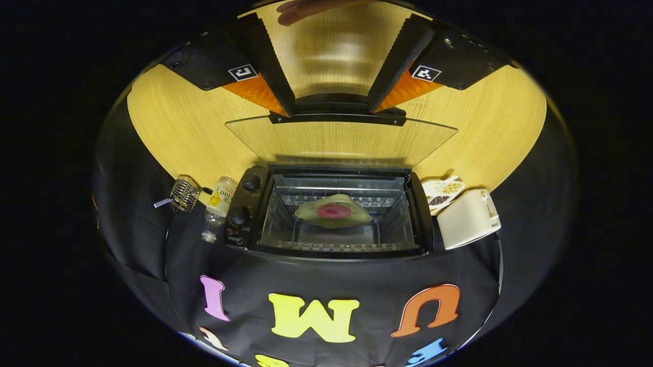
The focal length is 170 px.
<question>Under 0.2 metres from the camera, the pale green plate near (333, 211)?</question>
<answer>No.</answer>
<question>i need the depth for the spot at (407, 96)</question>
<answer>0.100 metres.</answer>
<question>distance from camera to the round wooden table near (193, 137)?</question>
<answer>0.258 metres.</answer>
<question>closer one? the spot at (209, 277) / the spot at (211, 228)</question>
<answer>The spot at (211, 228).</answer>
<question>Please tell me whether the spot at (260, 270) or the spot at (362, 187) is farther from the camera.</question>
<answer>The spot at (260, 270).</answer>
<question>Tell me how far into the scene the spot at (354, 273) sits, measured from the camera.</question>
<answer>0.485 metres.</answer>
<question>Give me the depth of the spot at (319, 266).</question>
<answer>0.507 metres.</answer>
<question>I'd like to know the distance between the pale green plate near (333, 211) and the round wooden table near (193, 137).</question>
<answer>0.382 metres.</answer>
